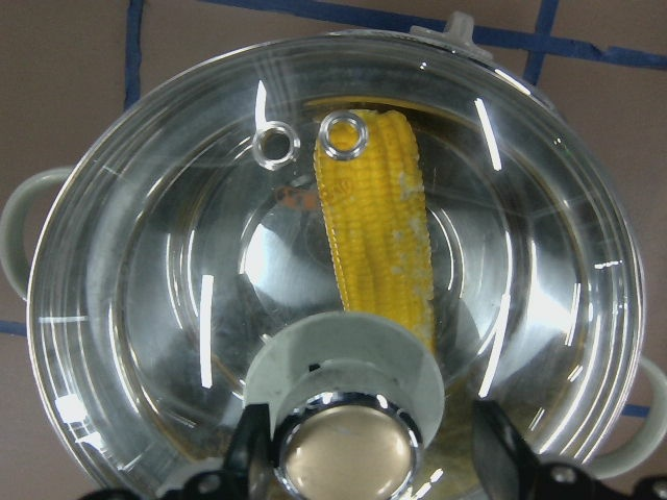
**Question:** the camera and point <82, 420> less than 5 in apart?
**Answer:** No.

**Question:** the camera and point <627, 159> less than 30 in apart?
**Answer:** Yes.

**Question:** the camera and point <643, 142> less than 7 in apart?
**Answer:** No.

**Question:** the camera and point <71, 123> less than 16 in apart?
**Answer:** Yes.

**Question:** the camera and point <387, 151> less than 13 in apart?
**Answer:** Yes.

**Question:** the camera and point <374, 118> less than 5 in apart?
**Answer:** No.

